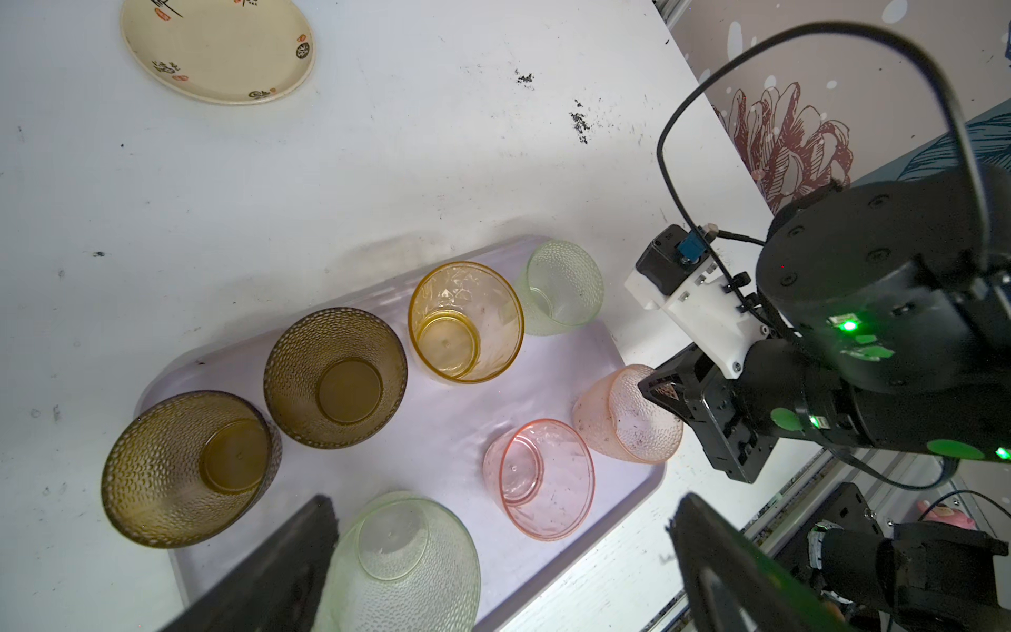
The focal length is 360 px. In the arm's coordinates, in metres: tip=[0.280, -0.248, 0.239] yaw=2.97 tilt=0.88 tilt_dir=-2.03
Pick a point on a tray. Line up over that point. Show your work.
Tray: at (423, 455)
Going straight down, the gripper lands at: (413, 470)
Offset right in the picture ≈ 0.007 m
Offset up in the picture ≈ 0.011 m
Picture right, in the arm's axes = (cos(yaw), sin(yaw)) = (cos(2.97), sin(2.97)) = (-0.985, 0.171)
Picture up, in the arm's axes = (-sin(yaw), cos(yaw)) = (-0.171, -0.985)
Move = offset right × picture right + offset up × picture up = 0.007 × (-0.985, 0.171) + 0.011 × (-0.171, -0.985) = (-0.009, -0.010) m
Target = tip + move = (0.280, -0.248) + (-0.009, -0.010) = (0.271, -0.258) m
Length of the move = √((-0.009)² + (-0.010)²) = 0.013 m
Lined up to begin with (within 0.02 m)? 0.013 < 0.02, so yes
